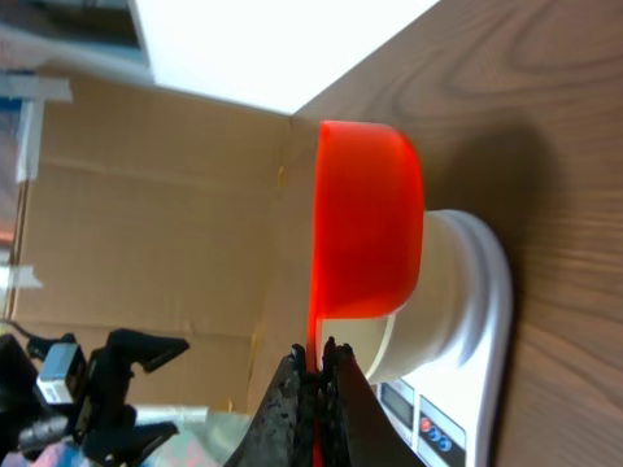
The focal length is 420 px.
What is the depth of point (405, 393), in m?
0.392
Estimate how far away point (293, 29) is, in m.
0.610
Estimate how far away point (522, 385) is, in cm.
29.2
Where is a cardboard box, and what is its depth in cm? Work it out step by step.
Location: (146, 239)
Edge pixels: (139, 401), (191, 98)
Apparent size = sqrt((191 - 139)**2 + (401 - 98)**2) = 307 px
True size ~ 78.9 cm
Distance = focal length * true size / apparent size = 420 * 78.9 / 307 = 107.9 cm
